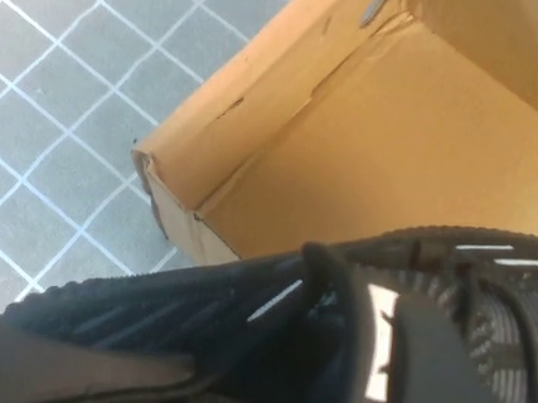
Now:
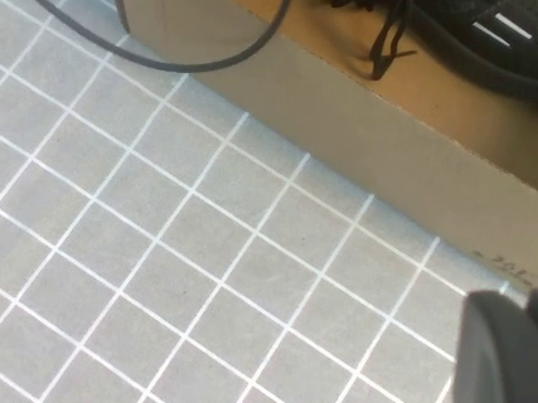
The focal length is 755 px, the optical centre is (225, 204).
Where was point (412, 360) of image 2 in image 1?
out of view
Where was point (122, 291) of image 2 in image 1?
out of view
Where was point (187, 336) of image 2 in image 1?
out of view
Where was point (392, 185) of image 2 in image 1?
out of view
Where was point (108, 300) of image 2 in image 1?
out of view
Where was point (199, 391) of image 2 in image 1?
out of view
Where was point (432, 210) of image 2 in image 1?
out of view
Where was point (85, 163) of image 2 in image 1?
out of view
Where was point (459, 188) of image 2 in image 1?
out of view
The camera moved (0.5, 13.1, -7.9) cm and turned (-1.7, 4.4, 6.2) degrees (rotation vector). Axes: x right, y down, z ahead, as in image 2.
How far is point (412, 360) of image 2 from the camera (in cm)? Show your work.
Match in image 1: out of view, so can't triangulate
Depth ≈ 45.3 cm
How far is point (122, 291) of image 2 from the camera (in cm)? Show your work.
Match in image 1: out of view, so can't triangulate
Depth ≈ 46.1 cm
